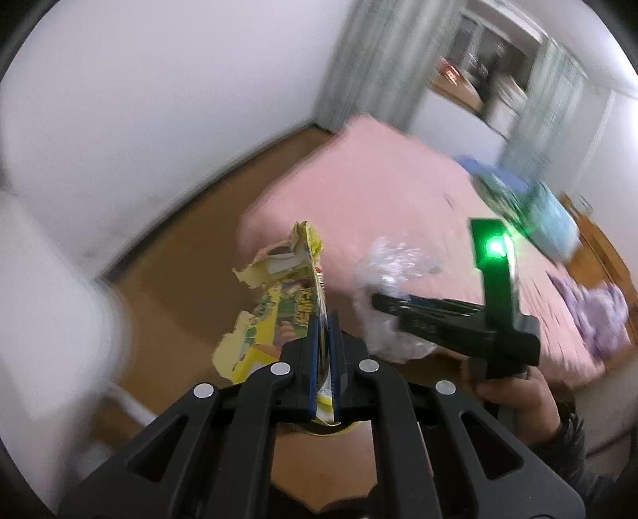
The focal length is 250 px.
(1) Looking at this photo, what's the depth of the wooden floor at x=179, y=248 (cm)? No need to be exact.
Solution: Approximately 95 cm.
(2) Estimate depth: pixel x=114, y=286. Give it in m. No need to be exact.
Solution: Close to 0.71 m.
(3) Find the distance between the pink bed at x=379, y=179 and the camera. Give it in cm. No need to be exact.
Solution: Estimated at 98 cm.
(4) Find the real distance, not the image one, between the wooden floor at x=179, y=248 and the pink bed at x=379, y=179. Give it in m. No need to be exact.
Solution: Straight line: 0.91 m.
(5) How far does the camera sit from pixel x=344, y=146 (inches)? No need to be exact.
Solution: Its depth is about 45 in.
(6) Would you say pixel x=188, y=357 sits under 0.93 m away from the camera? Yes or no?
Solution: Yes.
